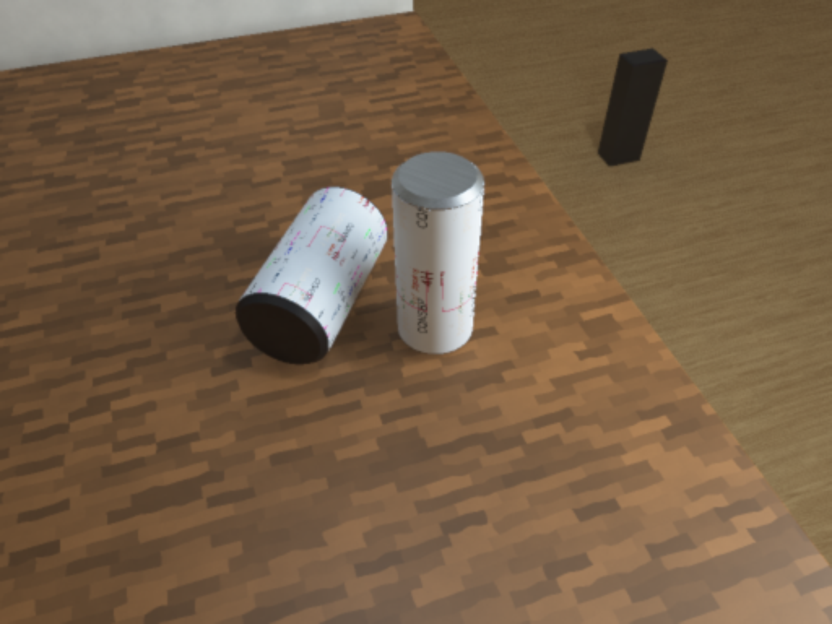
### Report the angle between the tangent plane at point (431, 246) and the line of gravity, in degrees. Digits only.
0

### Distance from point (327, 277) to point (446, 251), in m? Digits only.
0.088

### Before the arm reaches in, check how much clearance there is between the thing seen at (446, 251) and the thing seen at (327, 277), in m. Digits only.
0.028

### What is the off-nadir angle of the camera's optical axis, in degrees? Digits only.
43

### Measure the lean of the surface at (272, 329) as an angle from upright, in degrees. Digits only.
0

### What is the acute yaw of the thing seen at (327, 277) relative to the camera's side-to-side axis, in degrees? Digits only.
72

